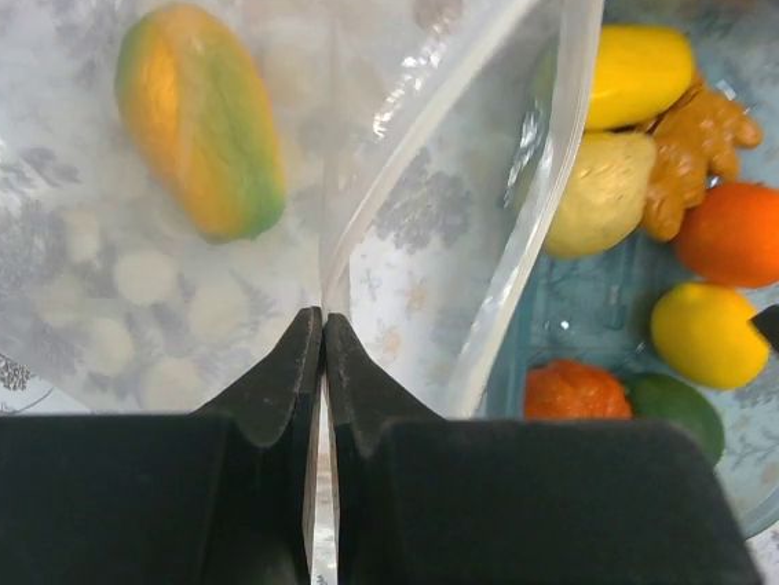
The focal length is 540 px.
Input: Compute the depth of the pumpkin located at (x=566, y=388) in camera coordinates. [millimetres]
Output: Approx. 341mm
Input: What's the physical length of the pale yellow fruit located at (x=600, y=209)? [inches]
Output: Approx. 3.0in
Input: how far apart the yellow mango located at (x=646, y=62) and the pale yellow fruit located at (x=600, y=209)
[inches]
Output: Approx. 3.7in
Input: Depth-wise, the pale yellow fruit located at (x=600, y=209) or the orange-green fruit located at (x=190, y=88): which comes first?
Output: The orange-green fruit
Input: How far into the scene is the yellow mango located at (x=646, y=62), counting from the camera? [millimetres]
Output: Approx. 313mm
